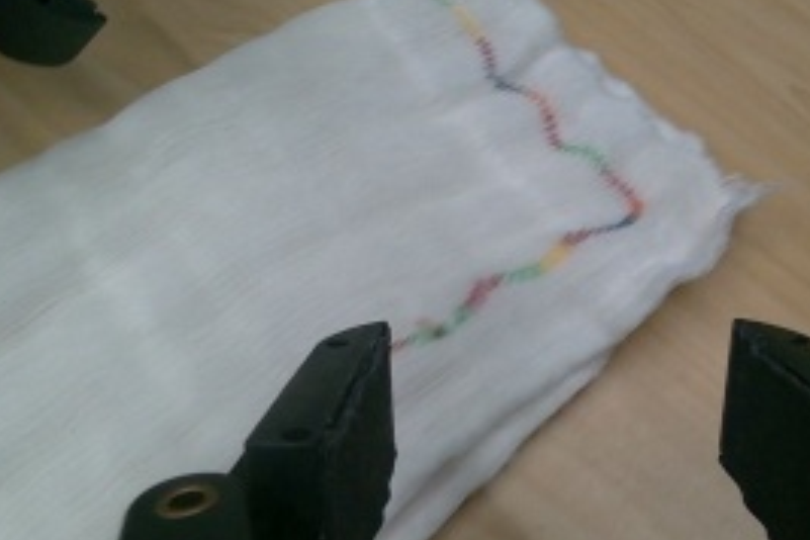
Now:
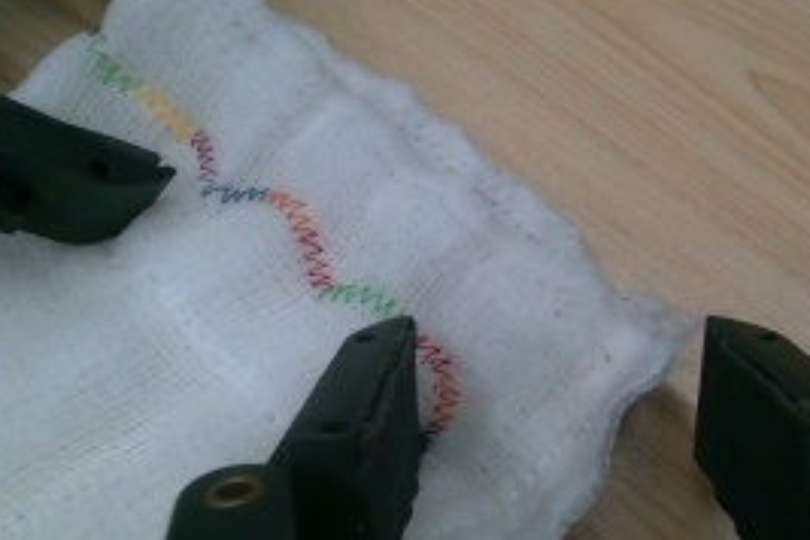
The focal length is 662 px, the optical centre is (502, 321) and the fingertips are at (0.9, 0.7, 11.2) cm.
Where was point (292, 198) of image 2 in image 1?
[539, 95]
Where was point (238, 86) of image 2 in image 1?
[510, 21]
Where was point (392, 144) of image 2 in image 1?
[593, 80]
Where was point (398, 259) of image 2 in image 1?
[604, 136]
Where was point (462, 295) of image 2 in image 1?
[639, 159]
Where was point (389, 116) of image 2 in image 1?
[588, 67]
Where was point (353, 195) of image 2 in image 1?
[574, 101]
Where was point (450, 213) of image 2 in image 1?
[629, 119]
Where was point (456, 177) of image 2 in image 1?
[629, 104]
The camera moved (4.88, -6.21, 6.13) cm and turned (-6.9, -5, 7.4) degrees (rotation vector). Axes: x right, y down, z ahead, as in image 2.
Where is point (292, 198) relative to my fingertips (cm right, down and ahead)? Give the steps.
Same point in image 1: (539, 95)
Lens distortion: small
Without the rotation = (539, 95) rotated by (6.9, 5, -7.4) degrees = (564, -7)
Disparity in x = 564 - 292 = 272 px
Pixels from centre = 564 - 502 = 62 px
Depth = (focal length × move right - pixels from centre × move ahead) / disparity = (662 × 4.88 - 62 × 6.13) / 272 = (3230.56 - 380.06) / 272 = 2850.5 / 272 = 10.5 cm
Right of the camera = (x - centre x) × depth / focal length = (292 - 502) × 10.5 / 662 = -3.3 cm
Down from the camera = (y - centre y) × depth / focal length = (198 - 321) × 10.5 / 662 = -2.0 cm
Offset = (right, down, depth) - fingertips = (-3.3, -2.0, 10.5) - (0.9, 0.7, 11.2) = (-4.2, -2.7, -0.7) cm
Would the fingertips close on that exact spot? no
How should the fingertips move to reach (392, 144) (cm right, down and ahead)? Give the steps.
Same point in image 1: (593, 80)
Lens distortion: small
Without the rotation = (593, 80) rotated by (6.9, 5, -7.4) degrees = (620, -34)
Disparity in x = 620 - 392 = 228 px
Pixels from centre = 620 - 502 = 118 px
Depth = (focal length × move right - pixels from centre × move ahead) / disparity = (662 × 4.88 - 118 × 6.13) / 228 = (3230.56 - 723.34) / 228 = 2507.22 / 228 = 11.0 cm
Right of the camera = (x - centre x) × depth / focal length = (392 - 502) × 11.0 / 662 = -1.8 cm
Down from the camera = (y - centre y) × depth / focal length = (144 - 321) × 11.0 / 662 = -2.9 cm
Offset = (right, down, depth) - fingertips = (-1.8, -2.9, 11.0) - (0.9, 0.7, 11.2) = (-2.7, -3.6, -0.2) cm
Would the fingertips close on that exact spot? no
